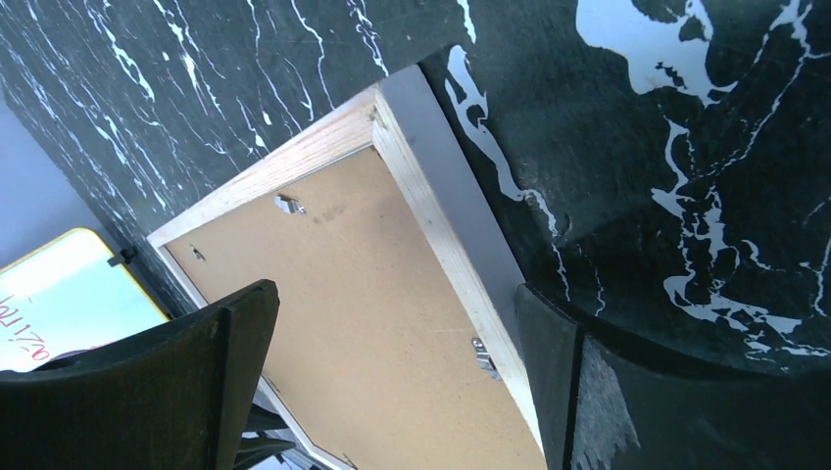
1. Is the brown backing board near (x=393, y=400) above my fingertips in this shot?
No
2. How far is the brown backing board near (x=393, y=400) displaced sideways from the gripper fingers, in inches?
Left 0.3 inches
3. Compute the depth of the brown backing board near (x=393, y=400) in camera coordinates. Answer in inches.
11.2 inches
